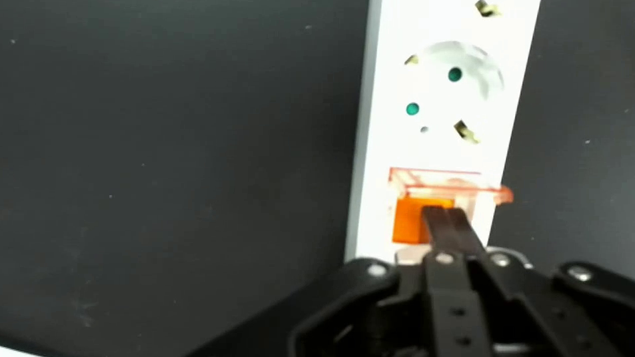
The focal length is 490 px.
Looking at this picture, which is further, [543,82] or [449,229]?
[543,82]

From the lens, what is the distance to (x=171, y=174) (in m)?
0.21

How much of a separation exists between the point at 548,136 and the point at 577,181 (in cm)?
2.7

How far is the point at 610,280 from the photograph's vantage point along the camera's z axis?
0.367 feet

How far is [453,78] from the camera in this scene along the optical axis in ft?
0.55

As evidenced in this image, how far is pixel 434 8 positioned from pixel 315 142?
0.234ft

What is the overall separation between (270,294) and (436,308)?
141 millimetres

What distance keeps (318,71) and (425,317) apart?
4.69 inches

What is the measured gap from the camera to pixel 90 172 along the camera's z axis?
8.08 inches

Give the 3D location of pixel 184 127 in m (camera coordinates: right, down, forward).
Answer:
(-0.052, -0.020, 0.199)

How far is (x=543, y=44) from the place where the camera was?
0.19 m

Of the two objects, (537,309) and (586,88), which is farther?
(586,88)

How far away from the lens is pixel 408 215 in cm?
17.3

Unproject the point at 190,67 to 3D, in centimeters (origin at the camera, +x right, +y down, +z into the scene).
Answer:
(-4.8, -4.2, 19.0)

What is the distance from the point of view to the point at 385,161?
0.17 m

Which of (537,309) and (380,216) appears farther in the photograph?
(380,216)

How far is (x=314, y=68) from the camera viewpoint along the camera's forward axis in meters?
0.19

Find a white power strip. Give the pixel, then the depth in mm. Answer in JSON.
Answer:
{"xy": [441, 100], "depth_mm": 171}
